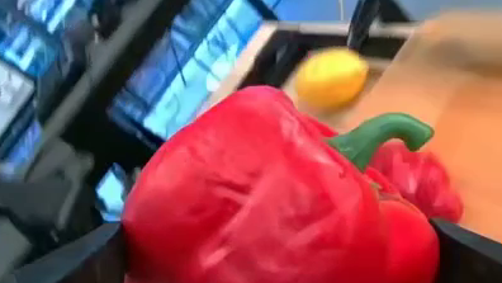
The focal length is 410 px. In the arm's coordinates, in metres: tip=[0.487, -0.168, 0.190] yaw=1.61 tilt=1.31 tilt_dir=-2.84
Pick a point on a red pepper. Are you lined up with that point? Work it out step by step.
Red pepper: pixel (274, 262)
Spot straight below the gripper: (285, 239)
Gap right in the image ~ 0.007 m (as if seen from straight overhead; perspective puts the point's pixel left of the landing spot)
Gap up in the image ~ -0.018 m
Image right, in the arm's axes = (cos(yaw), sin(yaw)) = (cos(1.61), sin(1.61)) = (-0.039, 0.999)
Image up, in the arm's axes = (-sin(yaw), cos(yaw)) = (-0.999, -0.039)
Move = gap right * image right + gap up * image up = 0.007 * (-0.039, 0.999) + (-0.018) * (-0.999, -0.039) = (0.018, 0.008) m
Goal = tip + move = (0.487, -0.168) + (0.018, 0.008) = (0.505, -0.160) m
Length of the move = sqrt(0.018**2 + 0.008**2) = 0.01970 m
Lined up (within 0.02 m)? 0.01970 < 0.02, so yes
